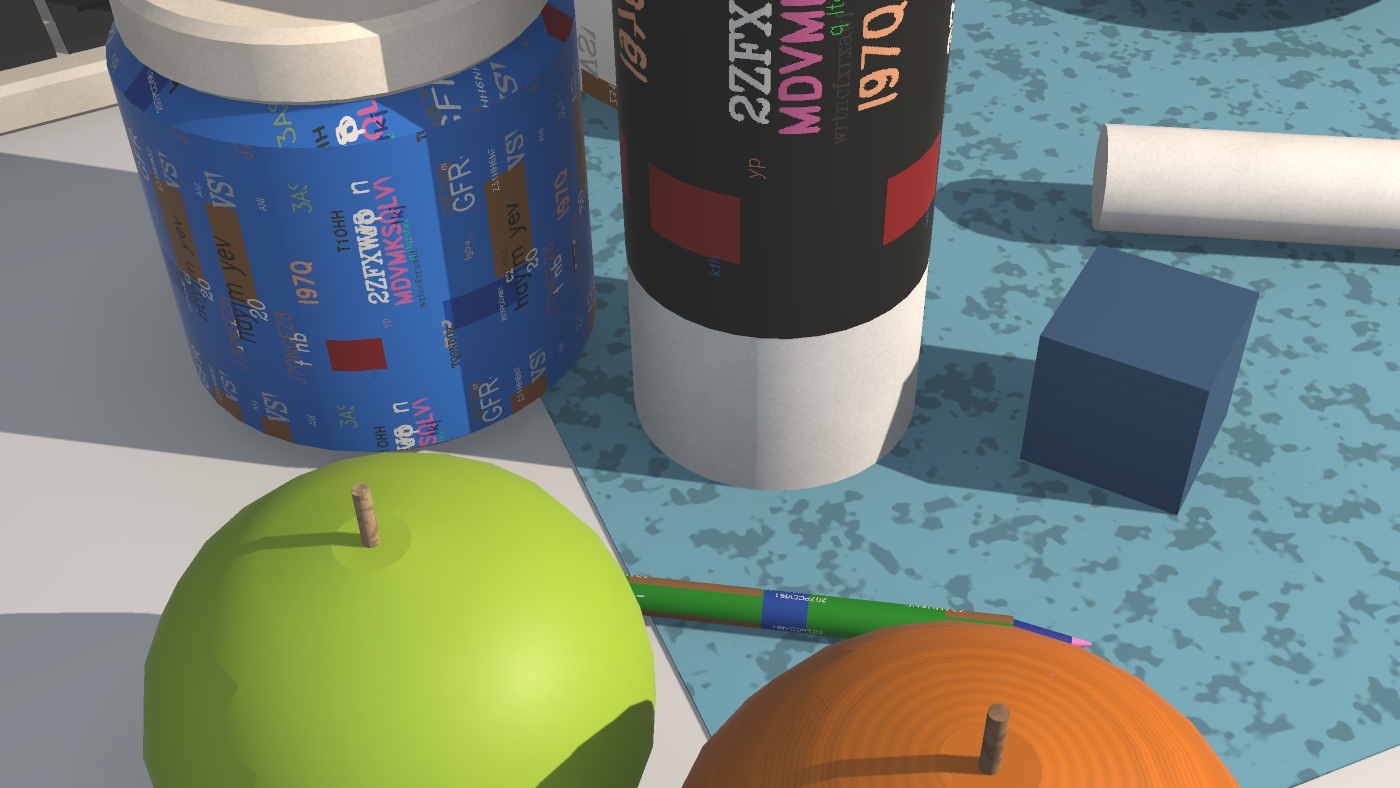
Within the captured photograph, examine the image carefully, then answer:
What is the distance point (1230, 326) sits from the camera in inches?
12.46

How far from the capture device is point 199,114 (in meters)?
0.288

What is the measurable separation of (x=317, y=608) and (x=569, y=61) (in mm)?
133

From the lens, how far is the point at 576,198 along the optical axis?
33.3cm

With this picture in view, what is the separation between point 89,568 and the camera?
0.320 metres

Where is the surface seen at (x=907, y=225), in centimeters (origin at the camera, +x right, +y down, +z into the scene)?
(3.8, -3.1, 30.0)

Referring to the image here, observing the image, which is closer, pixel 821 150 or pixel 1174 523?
pixel 821 150

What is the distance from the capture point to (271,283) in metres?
0.306

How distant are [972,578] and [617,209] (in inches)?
5.53

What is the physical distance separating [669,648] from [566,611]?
75 millimetres

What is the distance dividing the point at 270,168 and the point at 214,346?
5.5 cm

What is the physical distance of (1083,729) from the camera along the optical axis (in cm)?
19.7

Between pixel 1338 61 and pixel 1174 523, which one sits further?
pixel 1338 61

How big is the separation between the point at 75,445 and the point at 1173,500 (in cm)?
22.5

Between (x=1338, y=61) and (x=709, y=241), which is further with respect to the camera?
(x=1338, y=61)

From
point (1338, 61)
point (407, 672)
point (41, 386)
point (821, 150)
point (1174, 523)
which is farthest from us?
point (1338, 61)

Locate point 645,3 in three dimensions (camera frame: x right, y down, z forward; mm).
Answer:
(-9, -64, 271)

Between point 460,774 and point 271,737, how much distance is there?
0.025 m

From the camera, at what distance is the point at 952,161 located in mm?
417

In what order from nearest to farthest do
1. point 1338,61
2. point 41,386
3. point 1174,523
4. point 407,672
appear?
1. point 407,672
2. point 1174,523
3. point 41,386
4. point 1338,61

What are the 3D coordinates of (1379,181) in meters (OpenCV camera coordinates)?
(0.152, -0.048, 0.370)

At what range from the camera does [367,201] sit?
29.3cm

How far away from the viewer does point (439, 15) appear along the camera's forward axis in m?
0.281
